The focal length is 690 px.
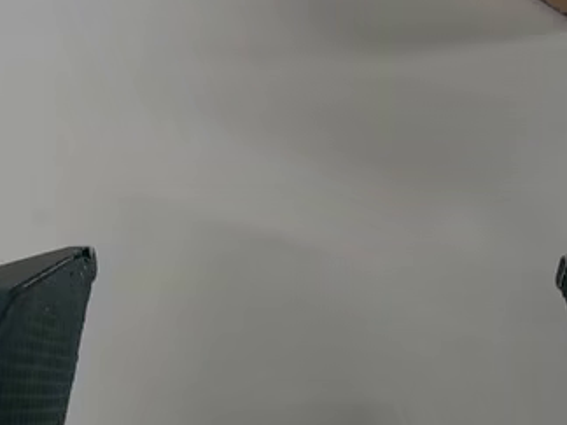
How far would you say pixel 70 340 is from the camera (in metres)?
0.090

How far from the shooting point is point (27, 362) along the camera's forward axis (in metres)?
0.073

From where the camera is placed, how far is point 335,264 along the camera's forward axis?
13.6cm

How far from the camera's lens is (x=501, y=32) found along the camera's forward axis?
0.649 ft
